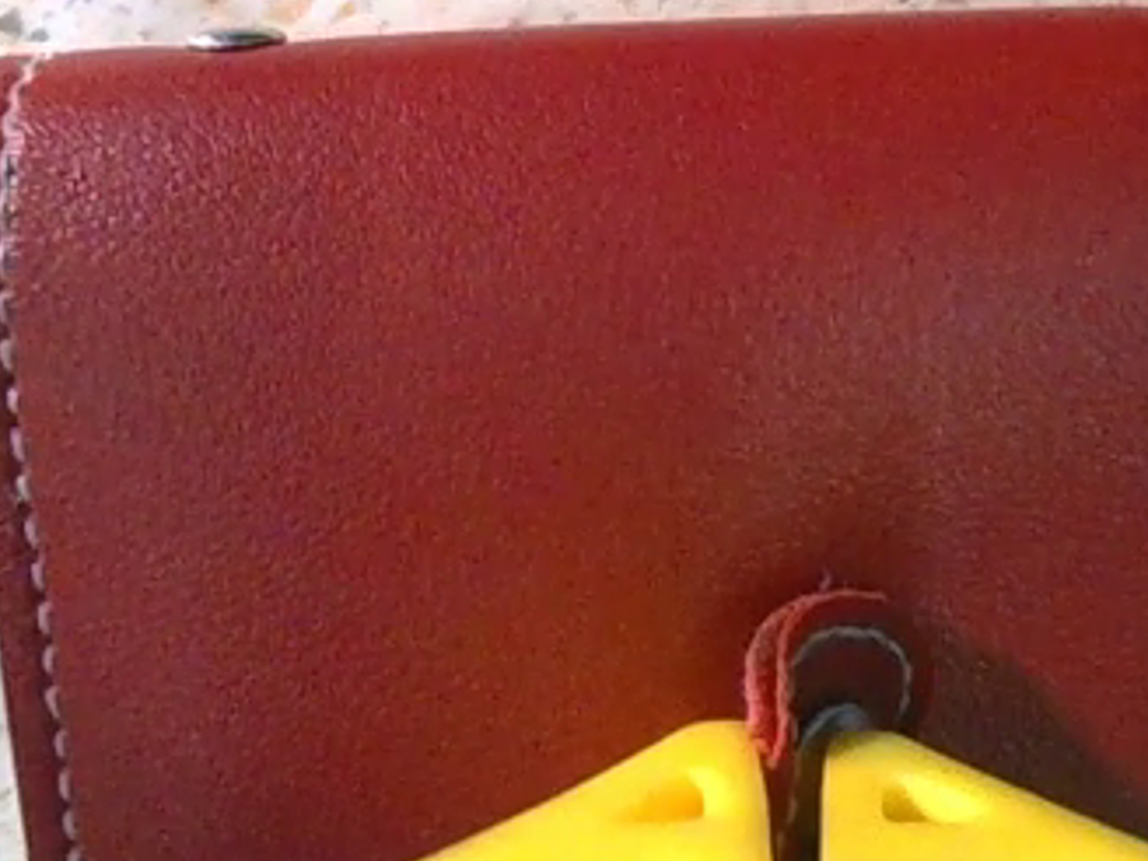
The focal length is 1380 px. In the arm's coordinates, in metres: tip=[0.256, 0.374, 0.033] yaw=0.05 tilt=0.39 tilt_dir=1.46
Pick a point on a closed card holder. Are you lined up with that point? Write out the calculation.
Closed card holder: at (708, 355)
Where the gripper would land: (780, 690)
Offset right in the picture ~ -0.005 m
Offset up in the picture ~ 0.030 m
Picture right, in the arm's axes = (cos(yaw), sin(yaw)) = (cos(0.05), sin(0.05)) = (0.999, 0.050)
Picture up, in the arm's axes = (-sin(yaw), cos(yaw)) = (-0.050, 0.999)
Move = offset right * picture right + offset up * picture up = -0.005 * (0.999, 0.050) + 0.030 * (-0.050, 0.999) = (-0.006, 0.030) m
Target = tip + move = (0.256, 0.374) + (-0.006, 0.030) = (0.250, 0.404) m
Distance to move = sqrt((-0.006)**2 + 0.030**2) = 0.031 m
Lined up (within 0.02 m)? 0.031 >= 0.02, so no
